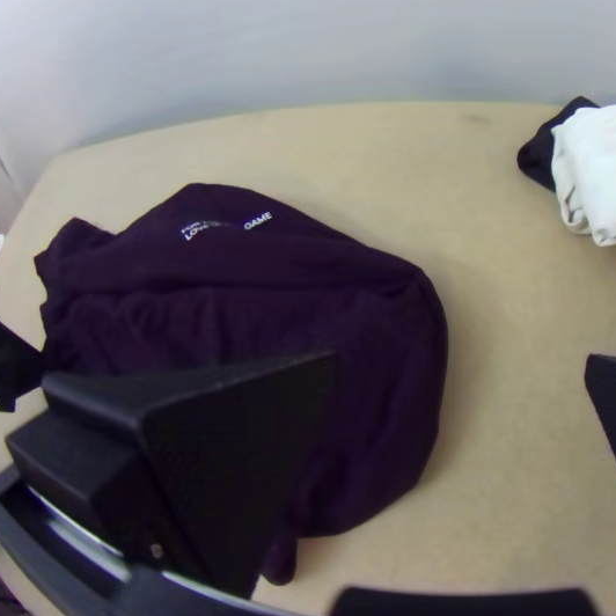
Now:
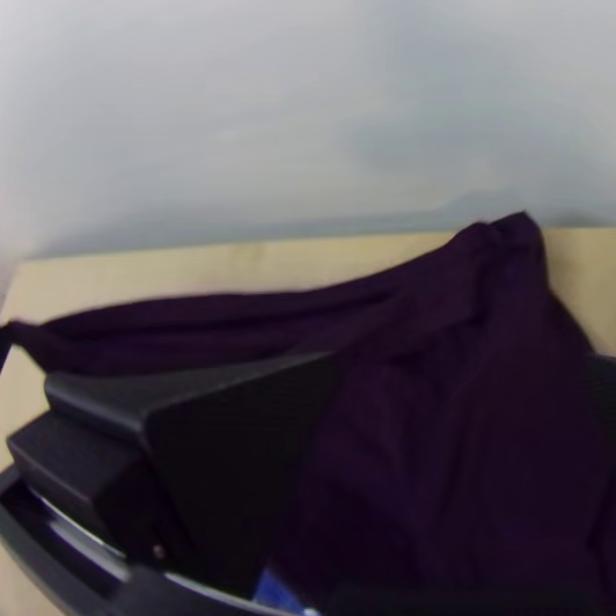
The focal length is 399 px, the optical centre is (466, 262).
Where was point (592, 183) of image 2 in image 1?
[514, 81]
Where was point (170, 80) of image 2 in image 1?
out of view
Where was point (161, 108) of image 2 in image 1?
[210, 14]
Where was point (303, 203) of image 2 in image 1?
[299, 89]
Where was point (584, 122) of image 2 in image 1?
[499, 29]
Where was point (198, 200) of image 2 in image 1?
[223, 87]
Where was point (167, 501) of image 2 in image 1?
on the gripper
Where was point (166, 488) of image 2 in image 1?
on the gripper
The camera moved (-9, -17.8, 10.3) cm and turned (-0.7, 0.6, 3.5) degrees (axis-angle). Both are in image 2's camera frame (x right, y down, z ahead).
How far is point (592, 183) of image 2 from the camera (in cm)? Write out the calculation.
Match in image 1: (514, 81)
Lens distortion: too large to triangulate
Estimated depth ≈ 41.0 cm
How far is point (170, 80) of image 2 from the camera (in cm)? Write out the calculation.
Match in image 1: out of view, so can't triangulate
Estimated depth ≈ 25.0 cm
